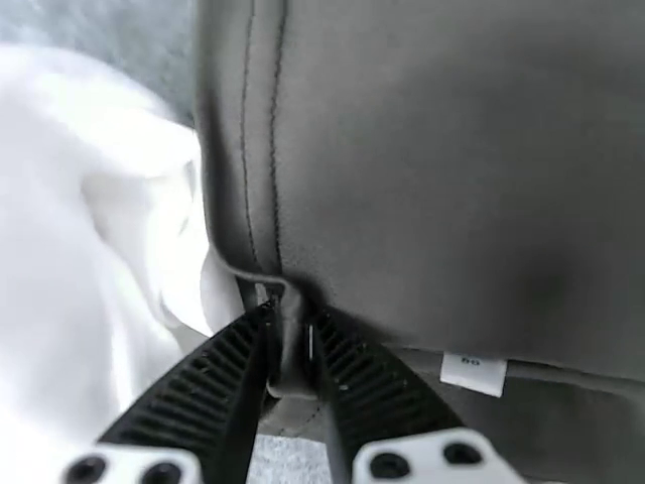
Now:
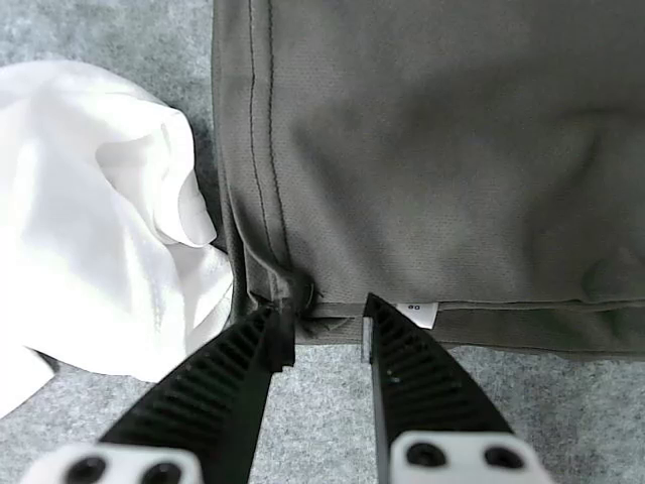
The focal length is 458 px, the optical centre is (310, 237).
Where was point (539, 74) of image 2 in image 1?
out of view
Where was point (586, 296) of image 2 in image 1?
out of view
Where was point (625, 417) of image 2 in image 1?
out of view
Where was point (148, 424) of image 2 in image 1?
on the gripper
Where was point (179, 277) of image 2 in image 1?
hidden
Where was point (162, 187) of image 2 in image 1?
[174, 244]
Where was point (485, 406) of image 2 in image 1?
on the gripper
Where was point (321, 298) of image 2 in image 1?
hidden
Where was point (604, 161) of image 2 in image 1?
out of view
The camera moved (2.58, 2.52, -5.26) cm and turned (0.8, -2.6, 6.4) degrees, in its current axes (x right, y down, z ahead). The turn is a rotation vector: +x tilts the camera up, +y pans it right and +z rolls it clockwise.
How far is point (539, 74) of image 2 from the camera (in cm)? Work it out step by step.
Same point in image 1: out of view, so can't triangulate
Depth ≈ 15.5 cm
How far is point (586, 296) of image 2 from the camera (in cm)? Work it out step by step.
Same point in image 1: out of view, so can't triangulate
Depth ≈ 16.8 cm
